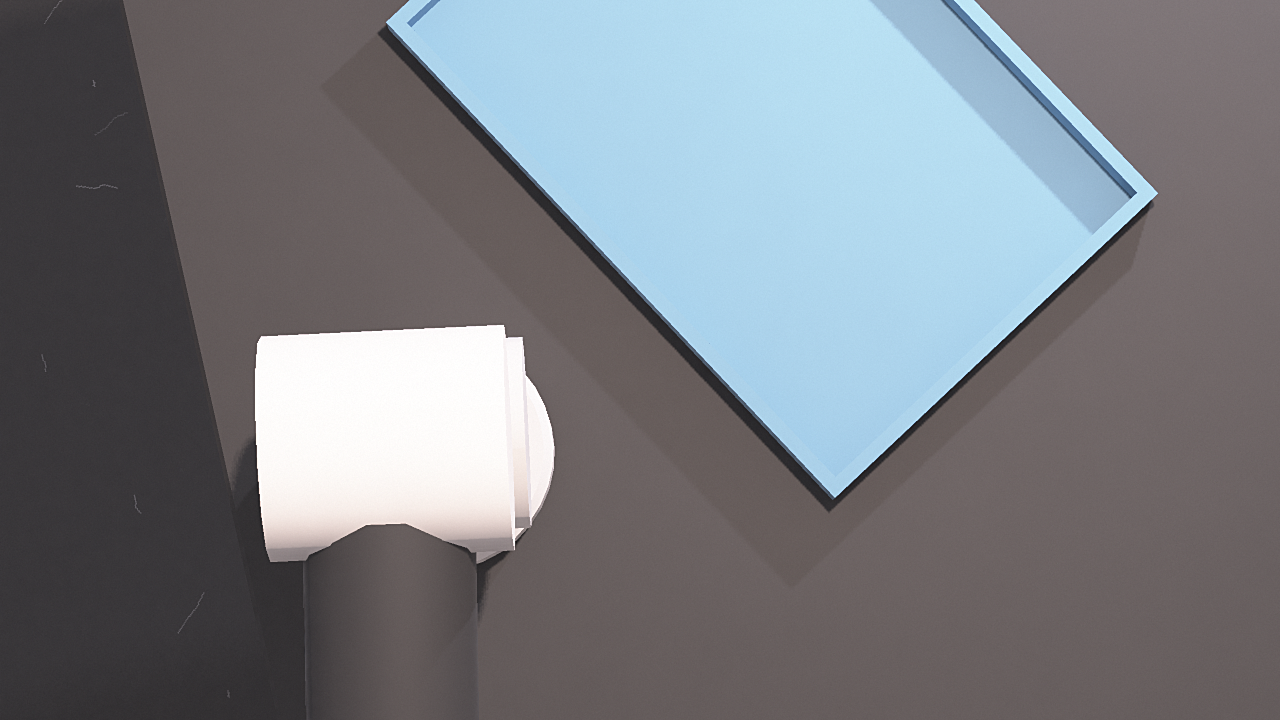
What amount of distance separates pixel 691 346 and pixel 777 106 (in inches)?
4.40

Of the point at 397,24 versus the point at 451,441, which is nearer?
the point at 451,441

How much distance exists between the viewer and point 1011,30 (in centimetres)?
196.3

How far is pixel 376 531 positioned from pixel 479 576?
439 millimetres

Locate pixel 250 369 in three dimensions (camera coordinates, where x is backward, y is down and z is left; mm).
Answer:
(-1952, 4, 167)

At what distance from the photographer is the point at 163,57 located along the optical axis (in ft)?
6.437

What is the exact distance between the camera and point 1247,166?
1.959 metres

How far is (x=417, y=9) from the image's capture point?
6.368ft

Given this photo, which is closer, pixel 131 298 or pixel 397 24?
pixel 397 24

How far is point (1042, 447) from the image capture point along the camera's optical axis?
1.950m

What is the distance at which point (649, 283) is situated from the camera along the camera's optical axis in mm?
1933

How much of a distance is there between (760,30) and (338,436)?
51.4 cm

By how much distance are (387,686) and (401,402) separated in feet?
0.313

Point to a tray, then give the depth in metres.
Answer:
(798, 185), 1.955 metres

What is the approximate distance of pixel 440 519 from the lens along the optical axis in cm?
150.8

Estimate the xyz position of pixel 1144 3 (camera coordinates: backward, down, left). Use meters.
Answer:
(-1.964, -0.153, -0.217)

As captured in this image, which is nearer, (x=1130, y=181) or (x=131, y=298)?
(x=1130, y=181)

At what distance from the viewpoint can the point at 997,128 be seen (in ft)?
6.420
